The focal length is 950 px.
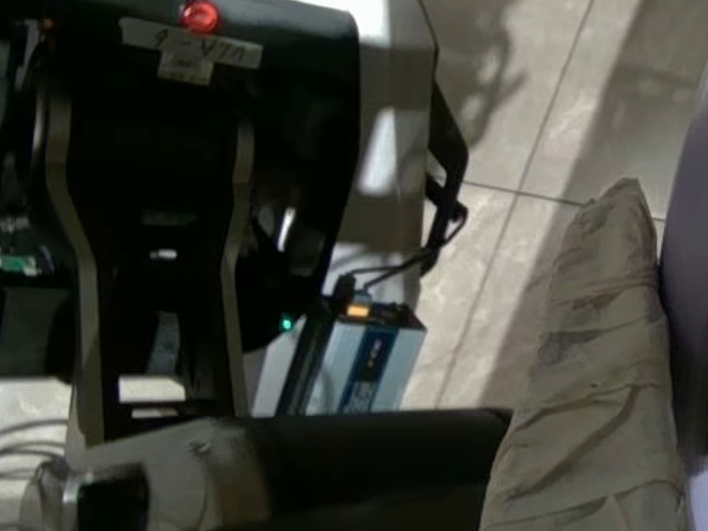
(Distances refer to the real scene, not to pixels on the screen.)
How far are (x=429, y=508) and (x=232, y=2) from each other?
56.2 centimetres

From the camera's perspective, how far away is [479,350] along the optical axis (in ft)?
4.855

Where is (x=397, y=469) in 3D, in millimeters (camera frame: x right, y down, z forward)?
(21, 93, 440)

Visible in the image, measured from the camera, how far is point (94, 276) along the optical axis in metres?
0.834

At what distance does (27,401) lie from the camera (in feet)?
3.914

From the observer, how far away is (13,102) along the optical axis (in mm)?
840

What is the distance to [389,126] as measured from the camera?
0.933 meters

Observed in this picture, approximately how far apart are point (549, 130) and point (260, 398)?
1.972 feet

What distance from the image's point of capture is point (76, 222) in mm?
853

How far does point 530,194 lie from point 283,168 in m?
0.522

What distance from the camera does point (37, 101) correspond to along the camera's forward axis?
2.776 feet

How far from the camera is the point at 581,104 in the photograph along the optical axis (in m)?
1.348

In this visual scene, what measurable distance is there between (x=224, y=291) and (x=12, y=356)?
0.987 ft

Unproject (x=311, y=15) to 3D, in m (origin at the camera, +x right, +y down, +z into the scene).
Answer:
(-0.033, -0.216, 0.857)

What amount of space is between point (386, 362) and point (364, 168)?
0.194 m

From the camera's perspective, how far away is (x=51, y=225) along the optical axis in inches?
33.94

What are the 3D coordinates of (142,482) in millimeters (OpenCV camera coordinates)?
(-113, 121, 566)

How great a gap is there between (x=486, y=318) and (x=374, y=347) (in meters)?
0.527
